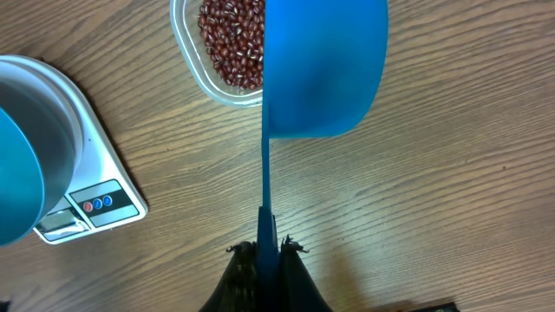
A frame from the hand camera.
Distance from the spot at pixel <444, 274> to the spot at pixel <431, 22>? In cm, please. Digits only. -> 30.7
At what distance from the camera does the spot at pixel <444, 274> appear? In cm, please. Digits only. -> 36.5
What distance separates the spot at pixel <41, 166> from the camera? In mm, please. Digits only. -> 232
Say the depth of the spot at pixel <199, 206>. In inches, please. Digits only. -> 14.0
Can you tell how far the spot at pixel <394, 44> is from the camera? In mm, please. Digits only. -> 282
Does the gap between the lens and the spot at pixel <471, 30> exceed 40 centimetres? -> No
